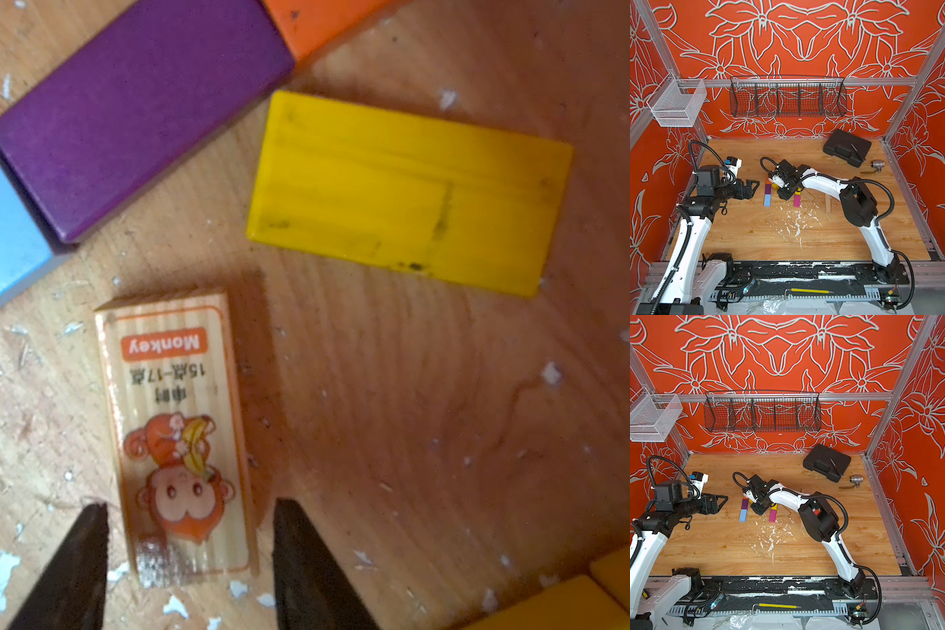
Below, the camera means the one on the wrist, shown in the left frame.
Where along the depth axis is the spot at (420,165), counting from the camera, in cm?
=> Roughly 10 centimetres.
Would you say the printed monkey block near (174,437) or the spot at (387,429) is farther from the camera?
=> The spot at (387,429), by depth.
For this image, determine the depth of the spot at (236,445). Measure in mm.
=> 99 millimetres from the camera.
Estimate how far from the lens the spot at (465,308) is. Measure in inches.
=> Depth: 5 inches.
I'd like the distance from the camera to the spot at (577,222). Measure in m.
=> Depth: 0.12 metres.
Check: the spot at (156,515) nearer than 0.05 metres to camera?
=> no
